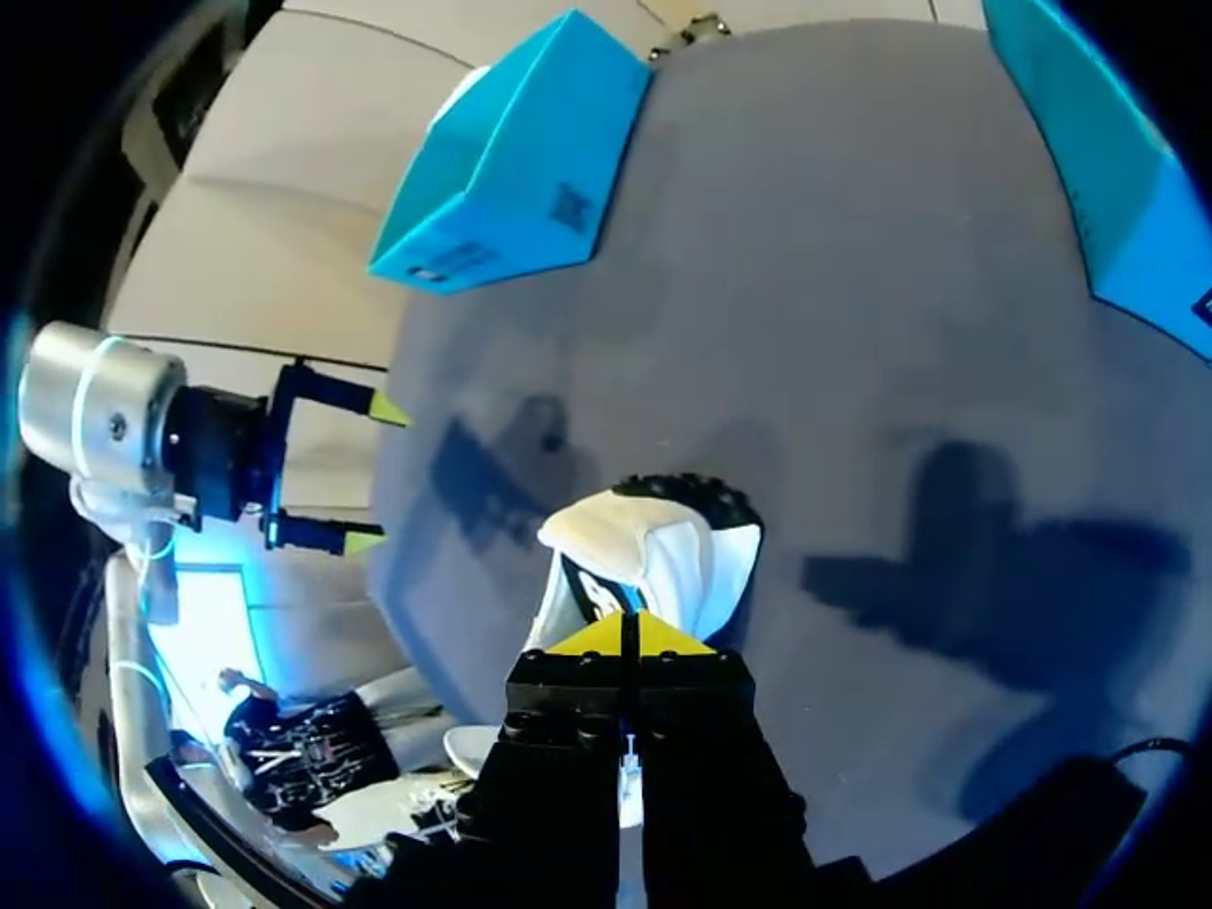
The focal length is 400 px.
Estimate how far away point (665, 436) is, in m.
0.281
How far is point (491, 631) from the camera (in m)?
0.411
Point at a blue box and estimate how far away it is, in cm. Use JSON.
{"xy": [502, 197], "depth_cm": 25.1}
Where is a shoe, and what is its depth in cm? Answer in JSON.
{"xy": [663, 544], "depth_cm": 18.1}
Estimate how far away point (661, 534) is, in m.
0.182
